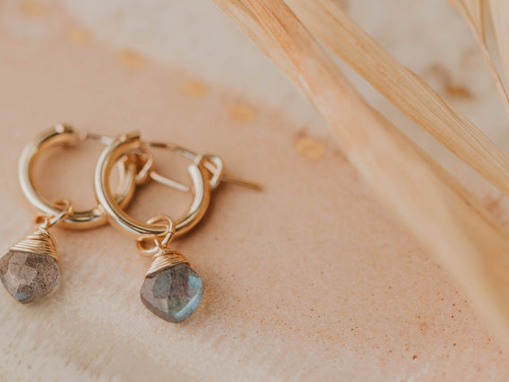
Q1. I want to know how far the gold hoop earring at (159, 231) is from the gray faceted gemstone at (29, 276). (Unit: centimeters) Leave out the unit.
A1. 2.1

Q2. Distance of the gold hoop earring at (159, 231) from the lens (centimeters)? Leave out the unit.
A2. 14.3

